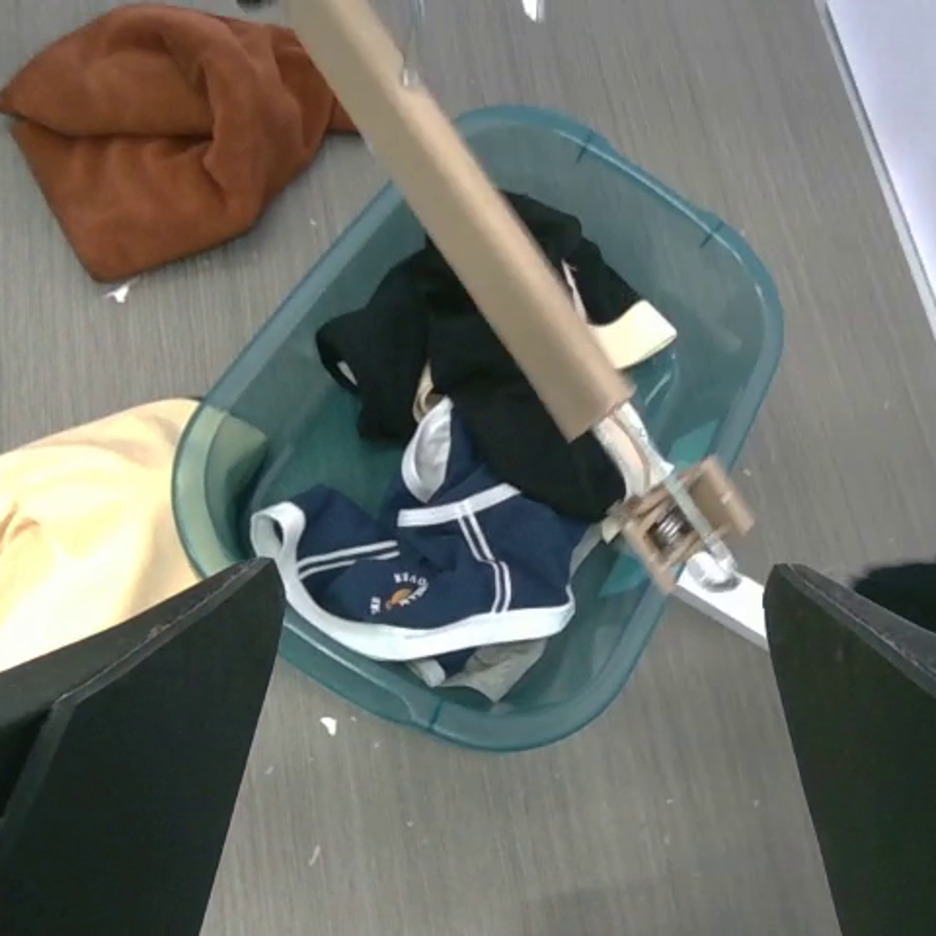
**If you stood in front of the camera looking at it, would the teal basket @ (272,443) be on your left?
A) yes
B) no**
B

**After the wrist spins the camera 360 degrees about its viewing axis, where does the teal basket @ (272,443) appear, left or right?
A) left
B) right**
A

